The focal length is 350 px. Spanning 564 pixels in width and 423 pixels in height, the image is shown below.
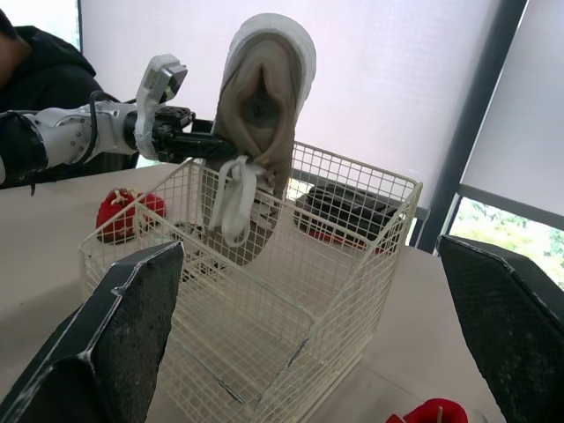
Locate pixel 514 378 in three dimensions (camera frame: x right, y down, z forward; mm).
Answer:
(47, 33, 69)

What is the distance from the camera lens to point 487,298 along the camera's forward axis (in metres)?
0.077

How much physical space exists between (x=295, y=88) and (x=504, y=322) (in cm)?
28.3

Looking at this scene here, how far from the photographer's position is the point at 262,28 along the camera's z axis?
299 mm

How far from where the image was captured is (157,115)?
0.378 metres

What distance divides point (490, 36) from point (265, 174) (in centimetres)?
70.0

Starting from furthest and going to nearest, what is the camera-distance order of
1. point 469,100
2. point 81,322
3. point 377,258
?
point 469,100, point 377,258, point 81,322

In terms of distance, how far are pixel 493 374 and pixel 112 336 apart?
0.258 ft

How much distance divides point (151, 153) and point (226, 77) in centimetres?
12.8

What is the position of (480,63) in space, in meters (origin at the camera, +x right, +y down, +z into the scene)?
(0.442, -0.332, 0.760)

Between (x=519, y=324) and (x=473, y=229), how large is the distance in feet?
2.964

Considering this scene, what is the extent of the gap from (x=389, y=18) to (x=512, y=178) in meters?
0.470

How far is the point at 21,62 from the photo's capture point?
825 mm

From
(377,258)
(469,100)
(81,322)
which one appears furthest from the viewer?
(469,100)

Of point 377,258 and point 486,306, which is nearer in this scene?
point 486,306

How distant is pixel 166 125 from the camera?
0.376 metres

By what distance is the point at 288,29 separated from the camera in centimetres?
30.2

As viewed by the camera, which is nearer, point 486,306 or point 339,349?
point 486,306

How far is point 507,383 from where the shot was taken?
70 millimetres

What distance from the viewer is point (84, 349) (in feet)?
0.185

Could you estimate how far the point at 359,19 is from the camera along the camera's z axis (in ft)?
2.755

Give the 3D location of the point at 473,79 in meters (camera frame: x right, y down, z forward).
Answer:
(0.433, -0.300, 0.773)

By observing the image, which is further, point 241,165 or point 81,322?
point 241,165
